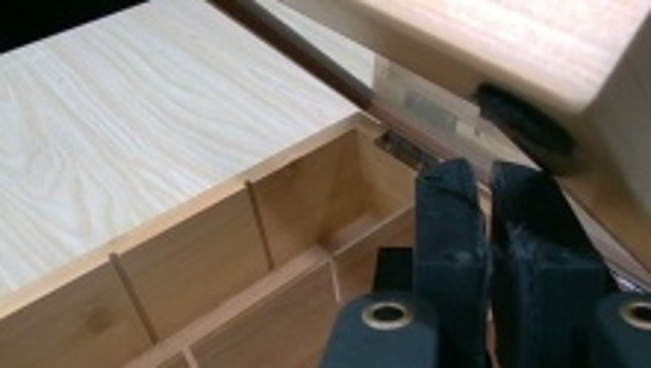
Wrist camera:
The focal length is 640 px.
If you measured from the camera, would the surface at (231, 236) or the surface at (207, 151) be closer? the surface at (231, 236)
If you measured from the camera, would the surface at (646, 340) or the surface at (184, 69) be closer? the surface at (646, 340)
If you measured from the camera, would the surface at (472, 354) or the surface at (110, 310) be closer? the surface at (472, 354)
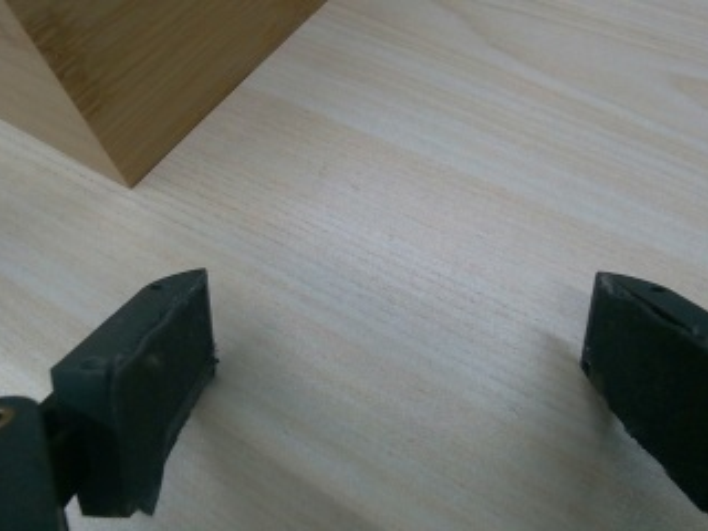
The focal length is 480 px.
If you measured from the camera, would the surface at (675, 259) or the surface at (222, 505) be closer? the surface at (222, 505)
If you measured from the camera, would the surface at (556, 242) or the surface at (620, 481) be closer? the surface at (620, 481)
